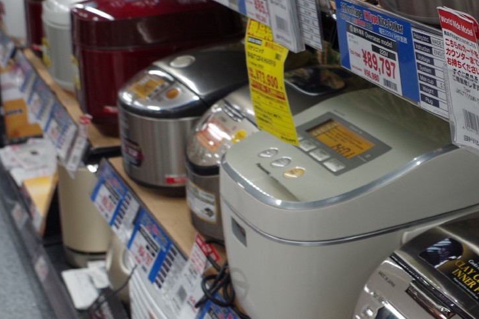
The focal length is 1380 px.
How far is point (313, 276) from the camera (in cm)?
148.4
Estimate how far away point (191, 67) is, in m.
2.100
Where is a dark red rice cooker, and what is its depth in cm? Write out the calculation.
Pixel: (138, 40)
Endpoints: (80, 72), (216, 2)
Size in the image = √((216 − 80)² + (72 − 2)²) = 153 px
True size ≈ 25.5 cm
Distance from the camera = focal length × true size / size in the image = 1380 × 25.5 / 153 = 230.0 cm
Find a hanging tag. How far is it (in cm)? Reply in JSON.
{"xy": [470, 86], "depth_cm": 116.6}
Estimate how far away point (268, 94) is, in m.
1.596
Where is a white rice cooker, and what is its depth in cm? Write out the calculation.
Pixel: (340, 208)
Endpoints: (235, 287), (447, 126)
Size in the image = √((447 − 235)² + (287 − 126)²) = 266 px
True size ≈ 29.2 cm
Distance from the camera = focal length × true size / size in the image = 1380 × 29.2 / 266 = 151.5 cm
